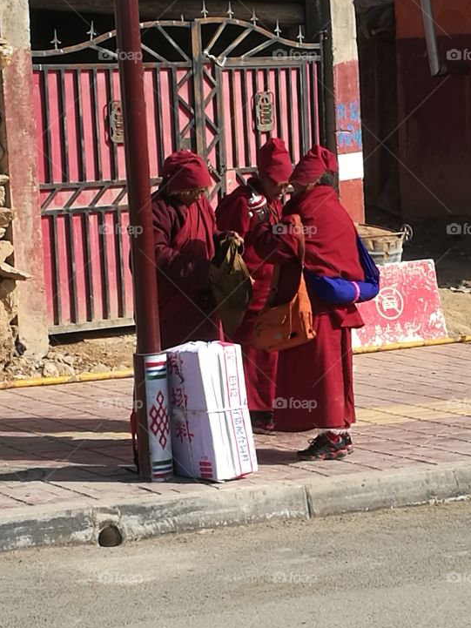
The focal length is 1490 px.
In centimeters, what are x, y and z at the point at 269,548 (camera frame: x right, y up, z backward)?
(16, -113, -720)

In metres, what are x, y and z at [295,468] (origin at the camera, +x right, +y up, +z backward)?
(0.34, -0.88, -8.54)

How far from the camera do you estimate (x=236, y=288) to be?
858cm

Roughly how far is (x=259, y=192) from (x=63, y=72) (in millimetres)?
4013

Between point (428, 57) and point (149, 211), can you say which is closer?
point (149, 211)

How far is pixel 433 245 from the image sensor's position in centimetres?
1996

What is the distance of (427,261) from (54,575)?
7174 mm

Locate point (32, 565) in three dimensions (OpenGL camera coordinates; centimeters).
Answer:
(-94, -117, -691)

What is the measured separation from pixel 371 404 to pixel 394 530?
10.3 feet

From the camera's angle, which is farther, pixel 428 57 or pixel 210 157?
pixel 428 57

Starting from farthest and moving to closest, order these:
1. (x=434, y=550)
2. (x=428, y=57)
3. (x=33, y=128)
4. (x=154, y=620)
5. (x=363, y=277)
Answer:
1. (x=428, y=57)
2. (x=33, y=128)
3. (x=363, y=277)
4. (x=434, y=550)
5. (x=154, y=620)

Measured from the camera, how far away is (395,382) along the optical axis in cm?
1158

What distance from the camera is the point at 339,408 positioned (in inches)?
342

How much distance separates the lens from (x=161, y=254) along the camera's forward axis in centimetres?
893

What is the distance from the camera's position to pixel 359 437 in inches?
371

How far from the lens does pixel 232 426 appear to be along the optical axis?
26.4ft

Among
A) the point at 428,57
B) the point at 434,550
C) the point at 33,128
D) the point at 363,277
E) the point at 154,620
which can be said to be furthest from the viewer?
the point at 428,57

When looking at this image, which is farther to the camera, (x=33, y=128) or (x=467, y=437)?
(x=33, y=128)

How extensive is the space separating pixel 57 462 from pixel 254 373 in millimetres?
1652

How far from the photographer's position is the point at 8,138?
11853 millimetres

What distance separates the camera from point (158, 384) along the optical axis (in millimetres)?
8094

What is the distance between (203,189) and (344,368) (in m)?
1.36

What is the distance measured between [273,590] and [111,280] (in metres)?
6.81
